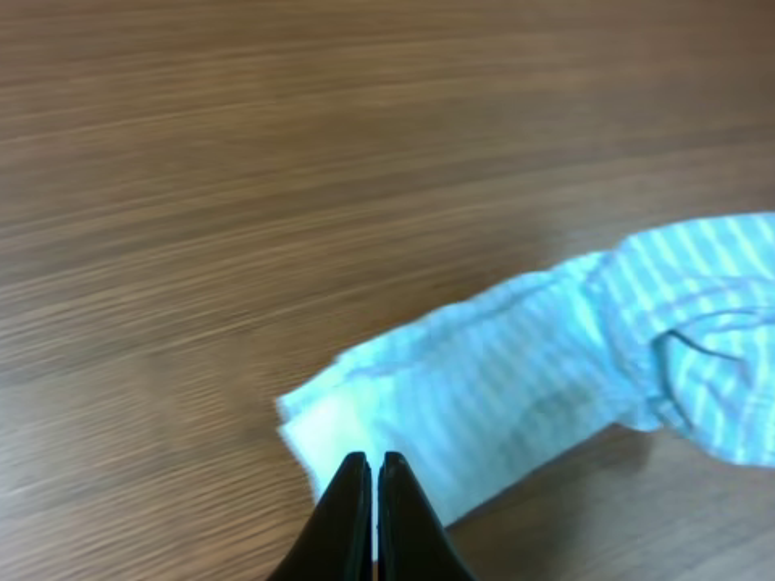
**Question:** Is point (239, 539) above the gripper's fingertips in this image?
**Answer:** no

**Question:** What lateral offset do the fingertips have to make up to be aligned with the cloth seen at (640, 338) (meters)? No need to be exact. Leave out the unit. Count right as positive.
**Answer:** 0.11

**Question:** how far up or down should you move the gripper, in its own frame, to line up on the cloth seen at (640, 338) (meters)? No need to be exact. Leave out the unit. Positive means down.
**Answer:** 0.05

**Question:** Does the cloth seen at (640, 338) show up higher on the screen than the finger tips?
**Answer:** yes

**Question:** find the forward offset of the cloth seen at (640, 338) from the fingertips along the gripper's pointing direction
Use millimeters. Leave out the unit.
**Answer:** 125

